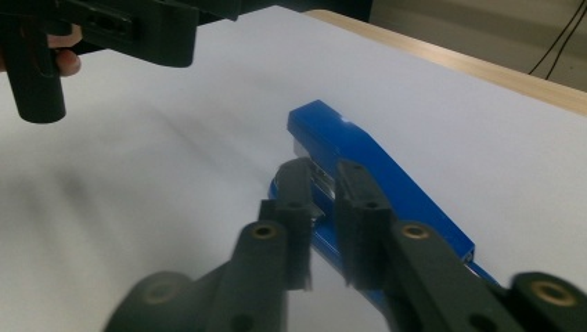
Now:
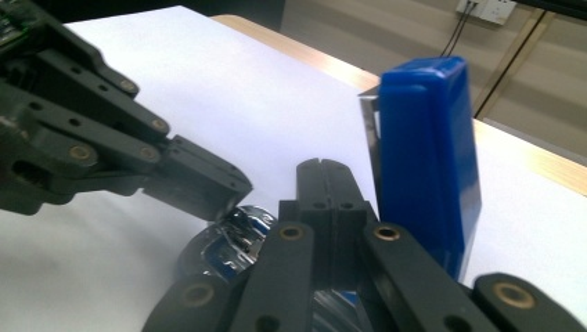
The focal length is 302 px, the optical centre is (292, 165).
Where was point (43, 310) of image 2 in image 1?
[188, 205]
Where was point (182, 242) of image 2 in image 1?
[275, 175]
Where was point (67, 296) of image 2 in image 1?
[201, 200]
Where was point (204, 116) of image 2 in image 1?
[294, 90]
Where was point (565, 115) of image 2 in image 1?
out of view
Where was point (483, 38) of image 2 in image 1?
out of view
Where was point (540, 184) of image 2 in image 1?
out of view
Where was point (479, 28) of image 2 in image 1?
out of view
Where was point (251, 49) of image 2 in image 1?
[337, 36]
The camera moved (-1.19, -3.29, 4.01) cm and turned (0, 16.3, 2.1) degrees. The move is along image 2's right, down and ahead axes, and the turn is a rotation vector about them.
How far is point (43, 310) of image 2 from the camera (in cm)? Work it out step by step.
Match in image 1: (188, 205)
Lens distortion: small
Without the rotation = (188, 205) rotated by (0, -16.3, -2.1) degrees = (80, 217)
Parallax in y = 217 - 310 = -93 px
Pixels from centre = 217 - 165 = 52 px
Depth = (focal length · move down - pixels from centre · move ahead) / parallax = (302 · (-3.29) - 52 · 4.01) / (-93) = (-993.58 - 208.52) / (-93) = -1202.1 / (-93) = 12.9 cm
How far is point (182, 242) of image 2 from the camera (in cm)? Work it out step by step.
Match in image 1: (275, 175)
Lens distortion: small
Without the rotation = (275, 175) rotated by (0, -16.3, -2.1) degrees = (185, 178)
Parallax in y = 178 - 242 = -64 px
Pixels from centre = 178 - 165 = 13 px
Depth = (focal length · move down - pixels from centre · move ahead) / parallax = (302 · (-3.29) - 13 · 4.01) / (-64) = (-993.58 - 52.13) / (-64) = -1045.71 / (-64) = 16.3 cm
